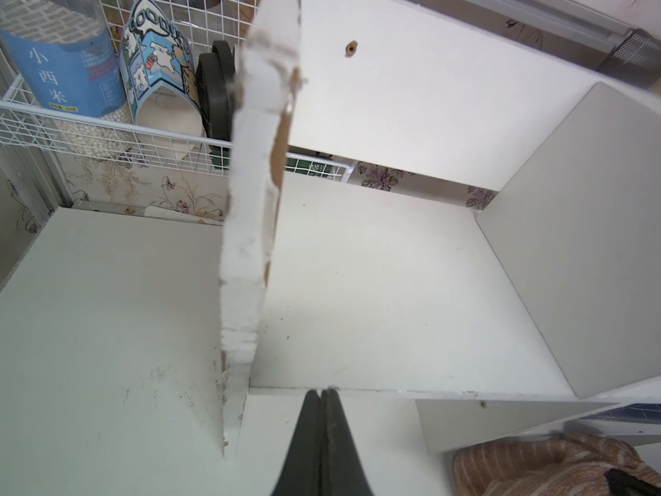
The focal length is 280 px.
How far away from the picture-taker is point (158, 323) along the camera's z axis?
1.174 ft

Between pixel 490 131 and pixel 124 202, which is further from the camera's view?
pixel 124 202

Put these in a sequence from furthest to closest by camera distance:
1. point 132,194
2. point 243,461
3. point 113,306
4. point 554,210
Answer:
point 132,194 > point 113,306 > point 243,461 > point 554,210

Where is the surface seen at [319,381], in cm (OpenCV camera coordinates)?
(-0.5, 5.7, 12.7)

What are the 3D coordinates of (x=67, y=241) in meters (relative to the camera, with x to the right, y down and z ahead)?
(-0.378, -0.009, 0.388)

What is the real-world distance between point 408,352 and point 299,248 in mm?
82

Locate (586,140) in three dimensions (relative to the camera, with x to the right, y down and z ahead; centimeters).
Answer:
(15.4, -6.1, 17.1)

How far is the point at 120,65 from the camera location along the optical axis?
20.4cm

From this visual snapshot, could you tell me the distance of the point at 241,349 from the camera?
86mm

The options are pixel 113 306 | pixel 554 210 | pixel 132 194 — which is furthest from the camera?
pixel 132 194

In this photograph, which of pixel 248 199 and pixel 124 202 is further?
pixel 124 202

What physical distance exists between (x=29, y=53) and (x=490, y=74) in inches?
11.04

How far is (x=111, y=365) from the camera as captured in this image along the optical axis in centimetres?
31.6

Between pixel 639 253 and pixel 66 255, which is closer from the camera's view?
pixel 639 253

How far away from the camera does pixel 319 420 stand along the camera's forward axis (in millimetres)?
78

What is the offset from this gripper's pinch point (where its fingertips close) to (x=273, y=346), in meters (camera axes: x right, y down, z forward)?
(-0.024, -0.006, 0.035)

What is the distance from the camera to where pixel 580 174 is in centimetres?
17.3

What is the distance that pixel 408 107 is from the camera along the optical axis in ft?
0.575

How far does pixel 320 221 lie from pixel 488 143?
127 millimetres

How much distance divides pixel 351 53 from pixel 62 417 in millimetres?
408

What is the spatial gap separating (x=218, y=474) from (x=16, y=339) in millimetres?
269

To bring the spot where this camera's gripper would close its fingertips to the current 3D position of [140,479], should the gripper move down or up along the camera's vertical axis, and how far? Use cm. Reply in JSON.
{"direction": "down", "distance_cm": 16.2}

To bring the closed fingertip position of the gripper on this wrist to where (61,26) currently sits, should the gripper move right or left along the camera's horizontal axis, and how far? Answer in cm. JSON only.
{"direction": "left", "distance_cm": 16.1}

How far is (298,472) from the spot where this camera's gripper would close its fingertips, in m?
0.034

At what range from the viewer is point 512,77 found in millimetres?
166

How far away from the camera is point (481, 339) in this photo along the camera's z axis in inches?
6.61

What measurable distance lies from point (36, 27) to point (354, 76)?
0.190m
